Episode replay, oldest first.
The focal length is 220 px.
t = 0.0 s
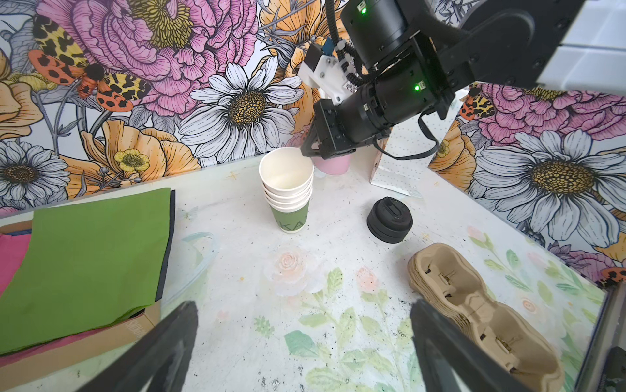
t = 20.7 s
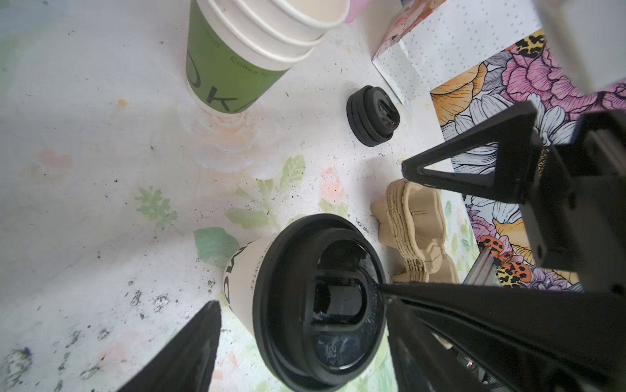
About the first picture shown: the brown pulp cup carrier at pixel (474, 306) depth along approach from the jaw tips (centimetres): 16.2
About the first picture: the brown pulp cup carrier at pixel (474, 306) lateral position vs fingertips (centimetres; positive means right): 26.3
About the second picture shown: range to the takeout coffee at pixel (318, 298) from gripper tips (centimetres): 1.6
